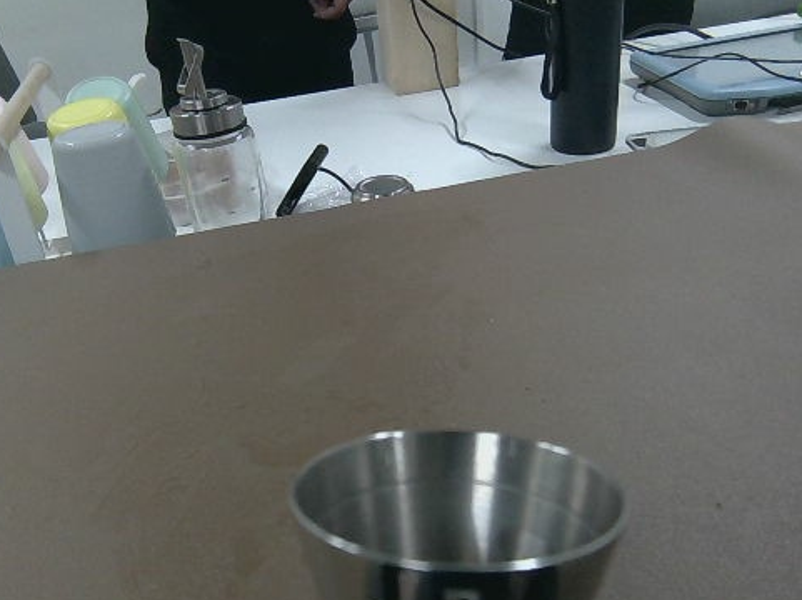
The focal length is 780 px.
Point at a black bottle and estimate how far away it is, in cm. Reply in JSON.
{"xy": [581, 84], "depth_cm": 79.5}
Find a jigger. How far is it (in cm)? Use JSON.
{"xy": [457, 545], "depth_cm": 18.4}
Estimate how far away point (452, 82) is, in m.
1.094
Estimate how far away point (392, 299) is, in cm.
41.1
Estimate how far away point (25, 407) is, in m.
0.361
